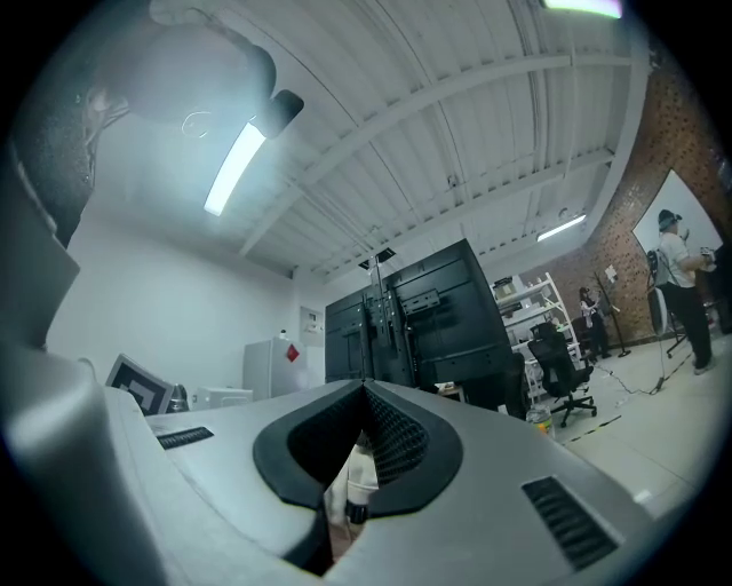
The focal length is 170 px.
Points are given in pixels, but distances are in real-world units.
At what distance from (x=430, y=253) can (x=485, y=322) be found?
280.5 centimetres

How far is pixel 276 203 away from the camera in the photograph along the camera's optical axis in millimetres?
1852

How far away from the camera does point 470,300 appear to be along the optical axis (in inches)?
32.04

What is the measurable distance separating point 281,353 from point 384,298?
4.548 ft

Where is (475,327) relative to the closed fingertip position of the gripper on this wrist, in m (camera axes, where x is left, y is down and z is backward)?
(-0.547, 0.117, -0.648)

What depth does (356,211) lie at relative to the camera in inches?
87.65

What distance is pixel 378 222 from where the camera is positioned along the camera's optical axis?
2.454 metres

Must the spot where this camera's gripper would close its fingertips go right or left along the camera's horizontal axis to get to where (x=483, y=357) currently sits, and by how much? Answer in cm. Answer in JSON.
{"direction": "right", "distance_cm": 54.4}

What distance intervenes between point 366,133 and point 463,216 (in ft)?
6.091

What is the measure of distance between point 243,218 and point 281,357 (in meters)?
1.907

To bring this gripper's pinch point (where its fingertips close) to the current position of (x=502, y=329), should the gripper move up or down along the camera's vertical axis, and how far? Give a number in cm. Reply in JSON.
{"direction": "down", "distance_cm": 11.6}

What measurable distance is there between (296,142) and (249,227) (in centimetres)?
137.5

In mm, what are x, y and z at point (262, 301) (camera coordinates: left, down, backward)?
(1537, 127, -2375)

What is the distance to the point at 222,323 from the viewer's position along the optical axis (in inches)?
71.21

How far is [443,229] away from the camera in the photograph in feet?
8.121

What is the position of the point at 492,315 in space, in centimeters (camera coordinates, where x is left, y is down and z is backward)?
(-61.9, 10.8, -72.6)

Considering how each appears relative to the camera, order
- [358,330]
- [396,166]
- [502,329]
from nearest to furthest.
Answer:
[502,329]
[358,330]
[396,166]

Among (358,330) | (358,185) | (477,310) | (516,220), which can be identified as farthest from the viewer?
(516,220)

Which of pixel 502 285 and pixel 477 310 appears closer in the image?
pixel 477 310

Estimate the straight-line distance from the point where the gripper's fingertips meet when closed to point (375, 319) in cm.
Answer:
96.4

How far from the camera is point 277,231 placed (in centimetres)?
233.1

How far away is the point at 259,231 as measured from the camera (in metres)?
2.018

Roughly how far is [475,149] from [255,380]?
3636mm

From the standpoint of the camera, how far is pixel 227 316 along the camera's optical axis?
6.188 ft

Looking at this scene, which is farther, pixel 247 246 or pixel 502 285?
pixel 502 285

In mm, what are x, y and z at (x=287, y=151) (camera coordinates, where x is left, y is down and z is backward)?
(789, -1448, -1388)

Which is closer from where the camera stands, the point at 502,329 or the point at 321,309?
the point at 502,329
